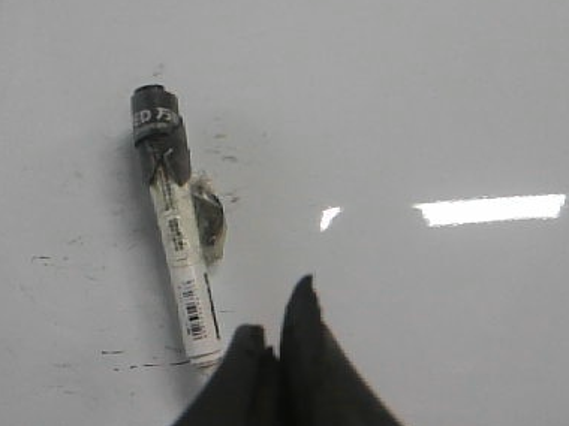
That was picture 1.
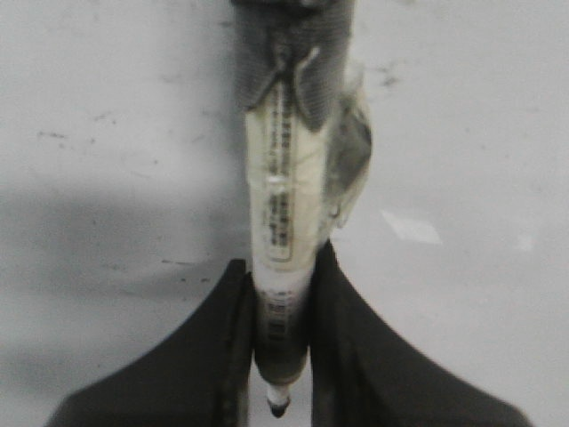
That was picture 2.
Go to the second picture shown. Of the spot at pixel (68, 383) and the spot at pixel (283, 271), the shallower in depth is the spot at pixel (283, 271).
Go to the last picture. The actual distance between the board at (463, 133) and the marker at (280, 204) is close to 51 mm.
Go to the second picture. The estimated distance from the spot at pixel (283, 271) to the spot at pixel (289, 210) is 17 mm.
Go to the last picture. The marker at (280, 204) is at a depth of 92 mm.
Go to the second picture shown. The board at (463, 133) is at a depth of 108 mm.
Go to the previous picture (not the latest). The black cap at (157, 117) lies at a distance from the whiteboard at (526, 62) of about 167 mm.
